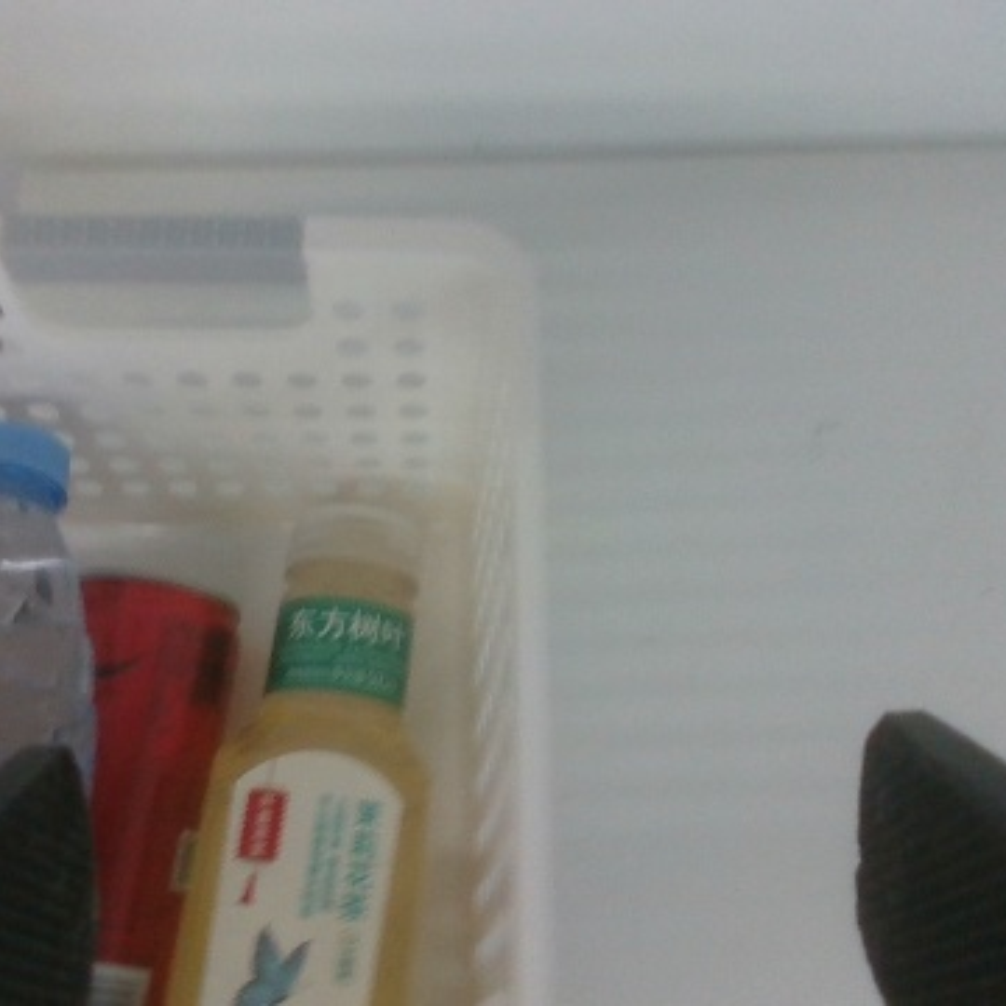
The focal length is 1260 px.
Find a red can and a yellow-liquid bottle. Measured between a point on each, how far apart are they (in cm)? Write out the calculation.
Red can: at (152, 741), depth ≈ 33.4 cm
Yellow-liquid bottle: at (319, 783), depth ≈ 31.0 cm
Gap in the image plane ≈ 4.7 cm
Depth gap = 33.4 - 31.0 = 2.4 cm
Straight-line distance = √(gap in the image plane² + depth gap²) = √(4.7² + 2.4²) = 5.3 cm
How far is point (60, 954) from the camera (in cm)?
10.8
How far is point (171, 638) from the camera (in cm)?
35.2
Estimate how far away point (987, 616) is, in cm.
41.1
